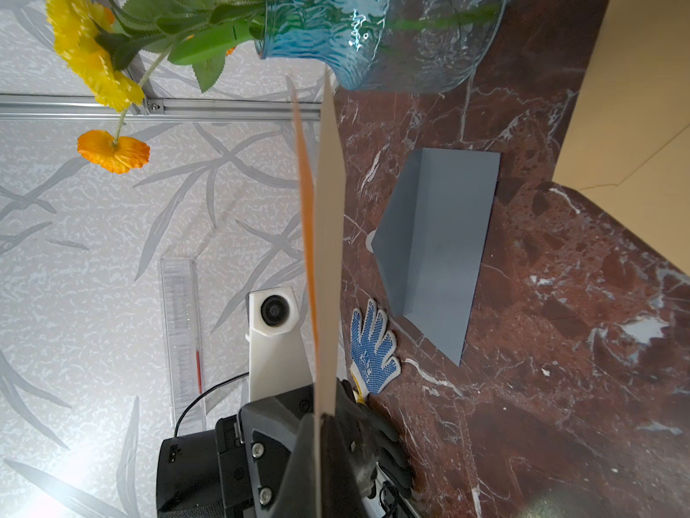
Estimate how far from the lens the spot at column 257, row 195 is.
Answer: Depth: 0.689 meters.
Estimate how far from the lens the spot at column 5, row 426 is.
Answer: Depth: 0.502 meters.
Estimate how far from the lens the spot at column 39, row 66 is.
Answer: Depth: 0.440 meters.
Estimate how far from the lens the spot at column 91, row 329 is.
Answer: Depth: 0.559 meters.
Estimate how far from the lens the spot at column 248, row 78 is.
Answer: Depth: 0.577 meters.
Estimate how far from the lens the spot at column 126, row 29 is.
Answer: Depth: 0.196 meters.
